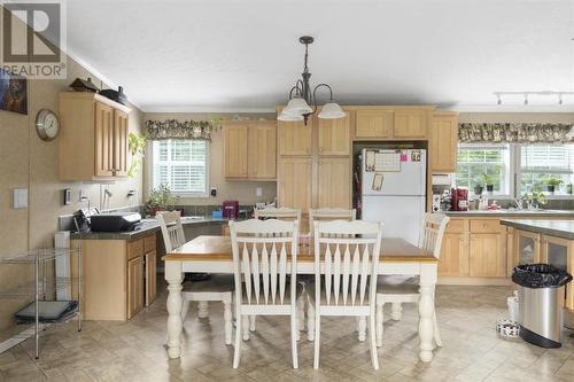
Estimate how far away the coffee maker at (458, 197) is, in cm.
509.4
